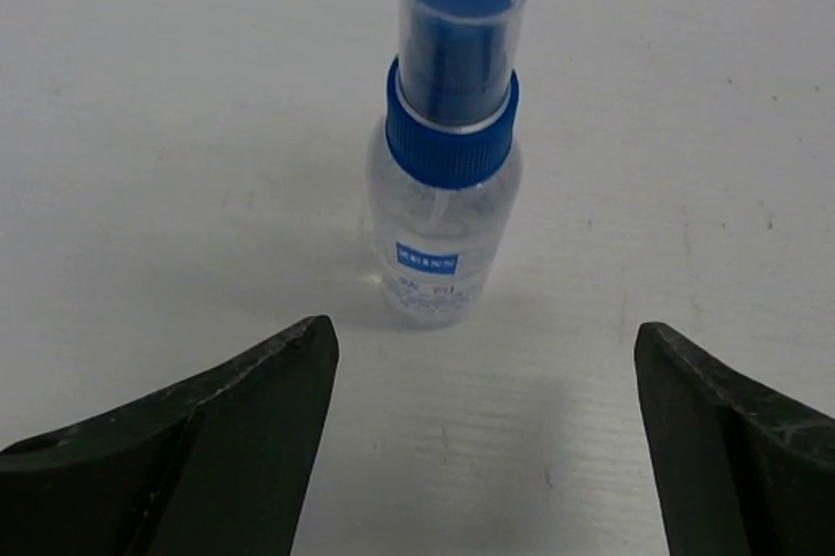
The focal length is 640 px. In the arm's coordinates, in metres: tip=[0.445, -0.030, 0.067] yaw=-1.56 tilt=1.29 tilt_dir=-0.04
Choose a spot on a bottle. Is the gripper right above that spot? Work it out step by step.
Bottle: pixel (443, 164)
Where the gripper would land: (460, 380)
Error right in the image ≈ -0.013 m
Error up in the image ≈ 0.016 m
Image right, in the arm's axes = (cos(yaw), sin(yaw)) = (cos(-1.56), sin(-1.56)) = (0.011, -1.000)
Image up, in the arm's axes = (-sin(yaw), cos(yaw)) = (1.000, 0.011)
Move = error right · image right + error up · image up = -0.013 · (0.011, -1.000) + 0.016 · (1.000, 0.011) = (0.016, 0.013) m
New position = tip + move = (0.445, -0.030) + (0.016, 0.013) = (0.461, -0.017) m
Distance to move = √(0.016² + 0.013²) = 0.021 m
Lined up (within 0.02 m)? 0.021 ≥ 0.02, so no
